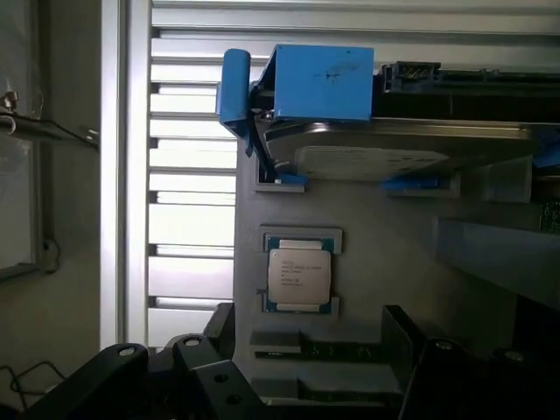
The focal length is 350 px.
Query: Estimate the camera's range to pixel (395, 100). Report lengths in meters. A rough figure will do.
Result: Pixel (395, 100) sits about 0.10 m away.
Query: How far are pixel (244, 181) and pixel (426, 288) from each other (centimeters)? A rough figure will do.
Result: It comes to 15 cm.
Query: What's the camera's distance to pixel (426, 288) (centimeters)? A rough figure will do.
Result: 24 cm or so.
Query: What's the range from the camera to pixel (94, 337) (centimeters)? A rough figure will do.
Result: Approximately 110 cm.
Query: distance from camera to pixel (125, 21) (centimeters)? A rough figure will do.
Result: Estimated at 25 cm.
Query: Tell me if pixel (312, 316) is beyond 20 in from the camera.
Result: no
